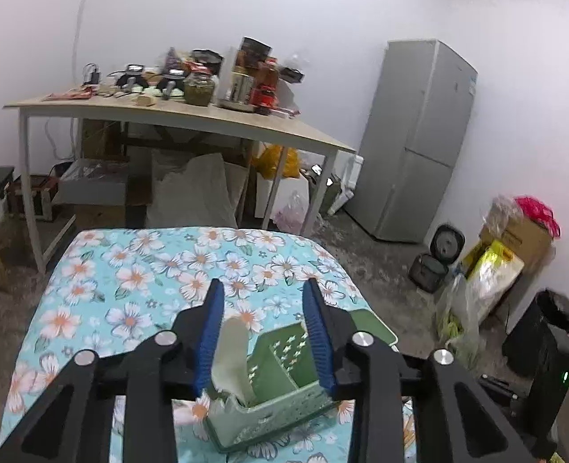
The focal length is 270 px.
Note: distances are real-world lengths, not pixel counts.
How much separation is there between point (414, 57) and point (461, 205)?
122.4 centimetres

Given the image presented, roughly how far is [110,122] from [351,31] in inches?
75.62

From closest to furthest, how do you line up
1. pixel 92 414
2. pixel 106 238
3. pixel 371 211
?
pixel 92 414
pixel 106 238
pixel 371 211

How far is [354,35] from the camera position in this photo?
1773mm

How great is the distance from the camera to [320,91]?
197.6cm

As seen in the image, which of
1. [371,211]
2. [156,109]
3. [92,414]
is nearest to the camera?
[92,414]

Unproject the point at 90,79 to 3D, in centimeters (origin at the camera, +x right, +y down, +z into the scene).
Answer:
(-95.2, -75.8, 95.5)

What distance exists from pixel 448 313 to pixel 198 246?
1266 mm

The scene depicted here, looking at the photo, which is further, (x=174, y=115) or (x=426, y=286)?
(x=426, y=286)

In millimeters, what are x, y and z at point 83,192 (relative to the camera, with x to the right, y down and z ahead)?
(-768, -145, 841)

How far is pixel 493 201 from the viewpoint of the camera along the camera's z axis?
140.6 cm

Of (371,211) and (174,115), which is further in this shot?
(371,211)

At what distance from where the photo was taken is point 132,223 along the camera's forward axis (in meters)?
1.132

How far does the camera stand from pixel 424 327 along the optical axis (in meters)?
1.272

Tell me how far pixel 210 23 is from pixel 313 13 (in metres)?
0.795

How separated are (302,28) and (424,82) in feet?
3.248

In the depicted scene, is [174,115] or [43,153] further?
[43,153]

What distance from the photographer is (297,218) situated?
1650 millimetres

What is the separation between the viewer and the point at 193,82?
92.8cm

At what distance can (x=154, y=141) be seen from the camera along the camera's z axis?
1531 millimetres

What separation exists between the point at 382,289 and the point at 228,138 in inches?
52.58

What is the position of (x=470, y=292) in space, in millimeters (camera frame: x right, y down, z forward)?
(946, 314, 1129)

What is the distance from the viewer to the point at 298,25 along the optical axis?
1650 mm
